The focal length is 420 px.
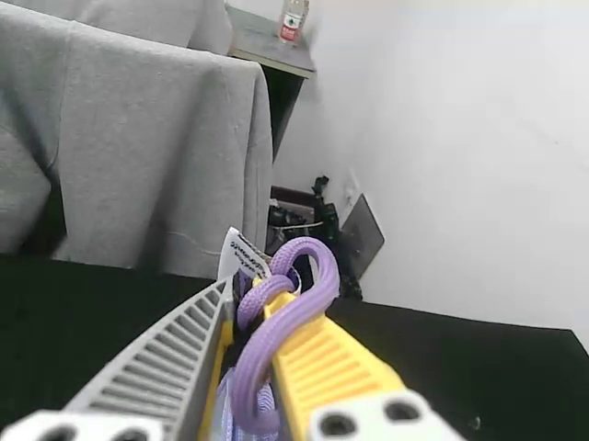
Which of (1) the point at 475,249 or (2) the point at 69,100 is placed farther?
(1) the point at 475,249

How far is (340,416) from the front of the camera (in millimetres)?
74

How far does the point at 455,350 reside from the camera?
1.949 ft

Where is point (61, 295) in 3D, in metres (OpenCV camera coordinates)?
(-0.276, 0.099, 0.523)

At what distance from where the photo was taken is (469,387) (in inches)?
22.96

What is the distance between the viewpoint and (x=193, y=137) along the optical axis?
586 millimetres

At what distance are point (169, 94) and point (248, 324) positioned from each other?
19.20 inches

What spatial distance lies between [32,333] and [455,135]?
1.01 meters

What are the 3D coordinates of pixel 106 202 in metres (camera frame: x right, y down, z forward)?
(-0.256, -0.020, 0.607)

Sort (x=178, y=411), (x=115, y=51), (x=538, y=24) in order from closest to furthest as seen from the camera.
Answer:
(x=178, y=411) < (x=115, y=51) < (x=538, y=24)

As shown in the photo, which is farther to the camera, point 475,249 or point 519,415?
point 475,249

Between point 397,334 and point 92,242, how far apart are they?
0.47 m

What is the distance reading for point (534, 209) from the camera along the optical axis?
0.83m

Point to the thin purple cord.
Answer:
(327, 275)

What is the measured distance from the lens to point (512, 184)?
88.4cm

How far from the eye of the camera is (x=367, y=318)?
0.58 m

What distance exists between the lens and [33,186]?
1.928 ft

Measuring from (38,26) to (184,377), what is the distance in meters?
0.53
